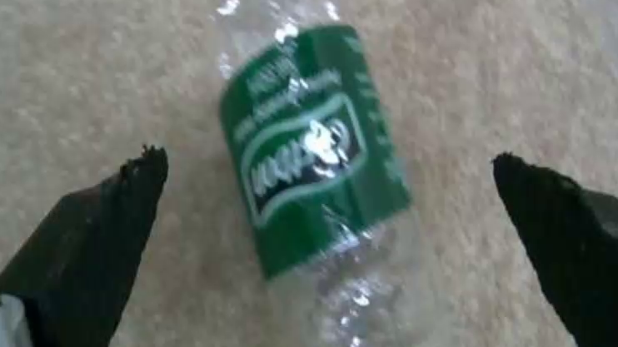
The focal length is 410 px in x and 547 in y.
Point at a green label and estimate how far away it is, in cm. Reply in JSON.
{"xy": [304, 125], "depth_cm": 13.1}
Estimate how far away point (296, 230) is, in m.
0.132
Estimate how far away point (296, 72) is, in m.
0.133
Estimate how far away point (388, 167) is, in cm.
13.9
